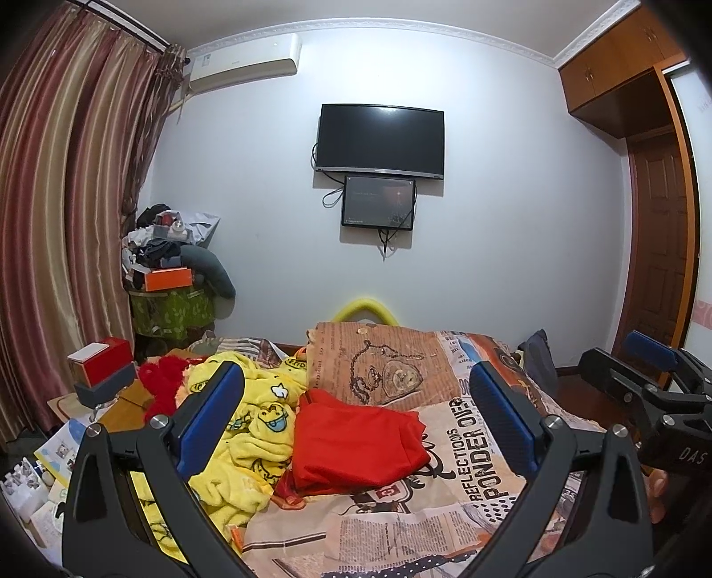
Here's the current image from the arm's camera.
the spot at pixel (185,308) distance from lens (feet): 4.0
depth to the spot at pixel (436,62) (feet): 4.0
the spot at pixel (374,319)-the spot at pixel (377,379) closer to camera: spot at pixel (377,379)
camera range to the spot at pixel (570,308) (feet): 4.9
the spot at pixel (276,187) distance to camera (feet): 4.7
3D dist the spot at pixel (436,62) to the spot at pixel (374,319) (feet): 5.5
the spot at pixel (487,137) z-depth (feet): 4.3
